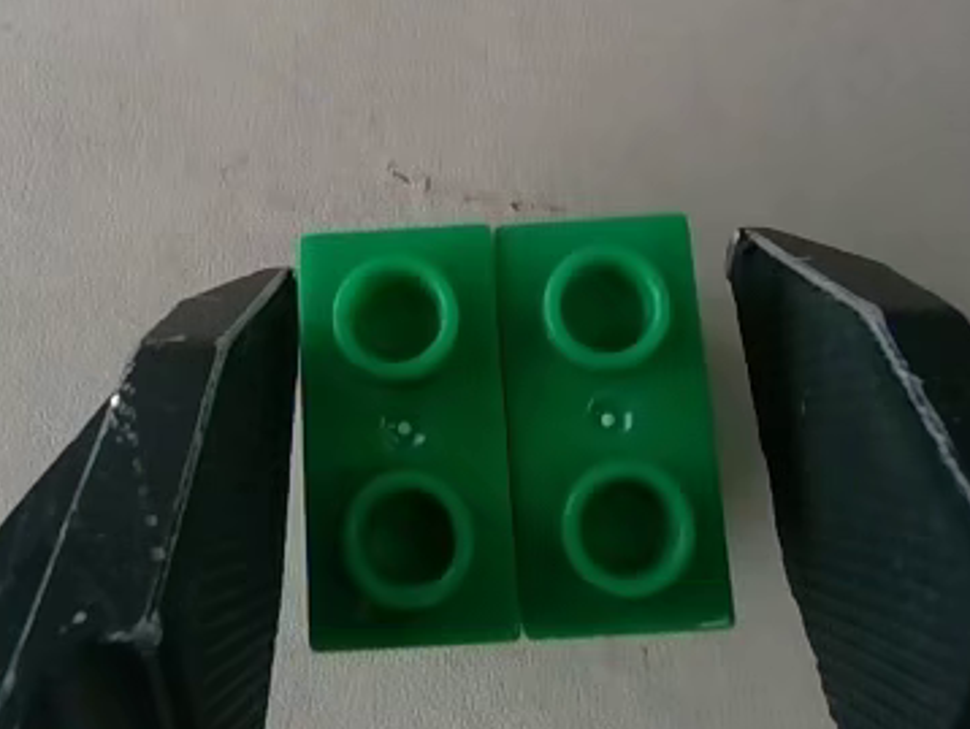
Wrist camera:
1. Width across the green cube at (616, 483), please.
1.6 centimeters
